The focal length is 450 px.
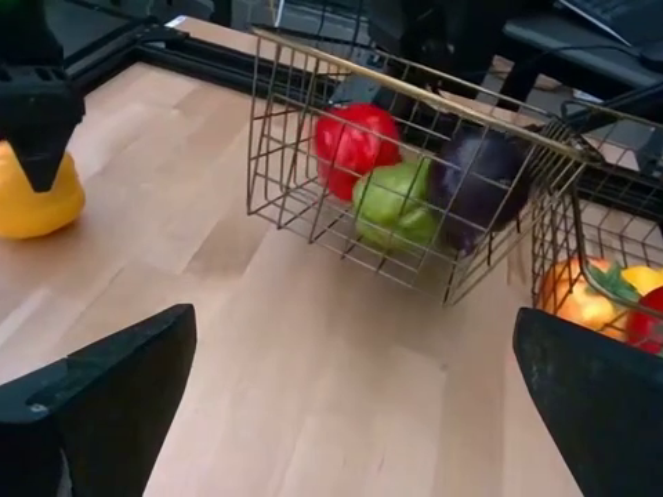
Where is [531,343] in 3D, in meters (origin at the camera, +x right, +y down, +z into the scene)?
(0.044, 0.021, 0.099)

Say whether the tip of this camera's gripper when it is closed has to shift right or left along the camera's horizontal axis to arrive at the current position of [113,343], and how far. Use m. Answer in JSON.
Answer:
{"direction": "left", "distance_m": 0.046}

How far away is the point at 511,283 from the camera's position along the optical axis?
1.422 ft

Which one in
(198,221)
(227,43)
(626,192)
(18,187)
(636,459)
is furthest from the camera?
(227,43)

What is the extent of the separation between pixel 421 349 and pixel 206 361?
0.553 ft

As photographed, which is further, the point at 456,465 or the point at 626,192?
the point at 626,192

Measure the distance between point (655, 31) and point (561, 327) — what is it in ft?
3.29

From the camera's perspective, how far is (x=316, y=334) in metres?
0.35

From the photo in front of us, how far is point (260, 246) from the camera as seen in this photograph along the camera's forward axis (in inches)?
15.99

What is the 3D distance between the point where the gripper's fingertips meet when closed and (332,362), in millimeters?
238

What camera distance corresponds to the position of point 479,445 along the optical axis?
0.32 meters

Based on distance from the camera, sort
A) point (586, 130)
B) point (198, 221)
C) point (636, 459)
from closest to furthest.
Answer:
point (636, 459), point (198, 221), point (586, 130)

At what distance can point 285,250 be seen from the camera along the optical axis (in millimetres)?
409

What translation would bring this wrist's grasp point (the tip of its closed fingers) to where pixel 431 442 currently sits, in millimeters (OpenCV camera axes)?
(64, 114, 200)

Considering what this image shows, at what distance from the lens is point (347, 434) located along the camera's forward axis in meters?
0.30

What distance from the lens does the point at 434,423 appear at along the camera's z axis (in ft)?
1.05

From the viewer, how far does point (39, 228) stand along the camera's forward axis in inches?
13.71

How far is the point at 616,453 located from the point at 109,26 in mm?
2908

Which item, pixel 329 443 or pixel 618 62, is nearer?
pixel 329 443

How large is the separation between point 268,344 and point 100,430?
0.27 m

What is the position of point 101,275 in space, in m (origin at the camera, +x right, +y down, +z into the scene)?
(-0.187, 0.022, 0.353)

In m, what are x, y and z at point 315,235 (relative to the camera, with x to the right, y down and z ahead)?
(-0.016, -0.012, 0.426)

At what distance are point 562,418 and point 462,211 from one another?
0.809ft

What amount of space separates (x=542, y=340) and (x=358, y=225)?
27.2 cm

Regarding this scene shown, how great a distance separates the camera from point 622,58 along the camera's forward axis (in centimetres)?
73.9

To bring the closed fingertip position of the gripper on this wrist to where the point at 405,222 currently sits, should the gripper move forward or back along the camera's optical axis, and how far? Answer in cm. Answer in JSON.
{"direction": "forward", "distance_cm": 23.3}

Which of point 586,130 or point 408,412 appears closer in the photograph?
point 408,412
